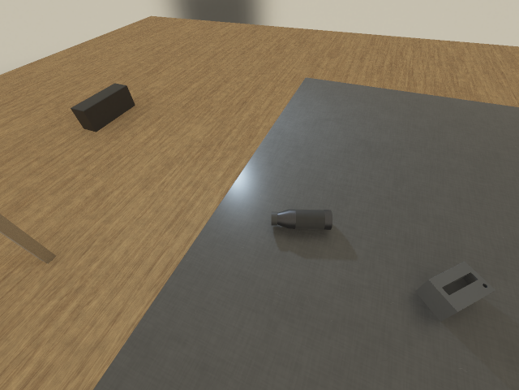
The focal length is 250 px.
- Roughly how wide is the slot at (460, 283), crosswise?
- 1.4 cm
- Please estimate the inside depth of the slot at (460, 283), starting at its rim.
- 2.4 cm
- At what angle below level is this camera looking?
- 48°
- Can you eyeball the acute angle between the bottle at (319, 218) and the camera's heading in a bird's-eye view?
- 85°
